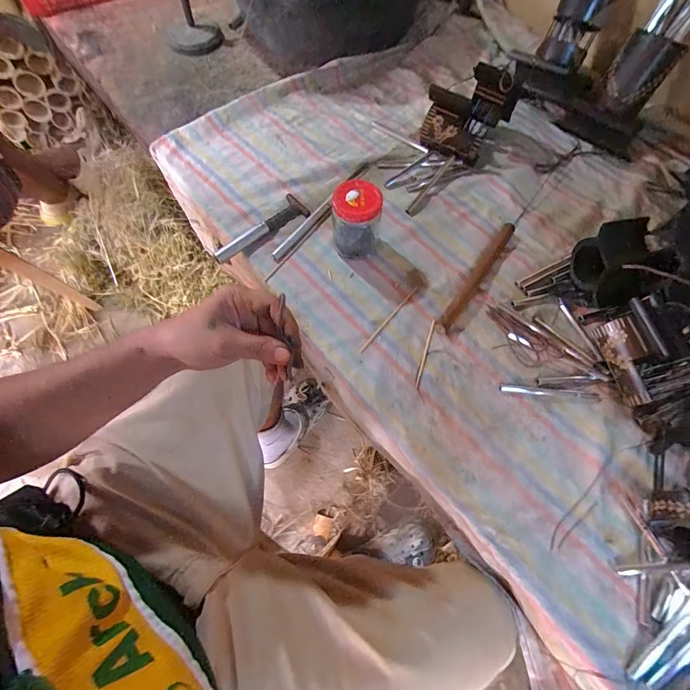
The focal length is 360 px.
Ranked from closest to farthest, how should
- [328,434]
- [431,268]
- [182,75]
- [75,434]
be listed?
[75,434], [431,268], [182,75], [328,434]

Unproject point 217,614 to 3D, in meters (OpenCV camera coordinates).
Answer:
(-0.138, 0.292, 0.388)

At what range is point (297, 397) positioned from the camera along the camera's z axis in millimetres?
950

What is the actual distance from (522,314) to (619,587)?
0.32 metres

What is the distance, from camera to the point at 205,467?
1.512 feet

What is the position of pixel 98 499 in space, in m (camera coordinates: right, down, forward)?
(-0.285, 0.179, 0.414)

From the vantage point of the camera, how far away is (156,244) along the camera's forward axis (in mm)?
989

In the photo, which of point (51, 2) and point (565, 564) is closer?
point (565, 564)

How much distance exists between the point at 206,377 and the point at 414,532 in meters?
0.61

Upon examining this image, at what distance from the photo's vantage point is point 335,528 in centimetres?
87.7

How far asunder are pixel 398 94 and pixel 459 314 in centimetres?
47.8

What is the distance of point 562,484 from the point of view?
411mm

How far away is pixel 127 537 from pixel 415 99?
0.83 meters

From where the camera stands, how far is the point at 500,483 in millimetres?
414

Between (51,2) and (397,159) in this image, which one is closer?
(397,159)

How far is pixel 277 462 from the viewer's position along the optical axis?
910 mm

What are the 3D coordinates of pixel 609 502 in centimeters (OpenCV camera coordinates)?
(29.7, 17.7, 40.3)

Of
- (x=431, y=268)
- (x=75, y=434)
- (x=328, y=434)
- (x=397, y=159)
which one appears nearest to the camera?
(x=75, y=434)

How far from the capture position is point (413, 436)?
1.438 ft

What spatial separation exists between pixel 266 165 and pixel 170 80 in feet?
0.98

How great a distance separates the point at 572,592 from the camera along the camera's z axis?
370 mm

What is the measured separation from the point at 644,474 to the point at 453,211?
43.1 centimetres

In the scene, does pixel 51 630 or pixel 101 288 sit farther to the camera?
pixel 101 288
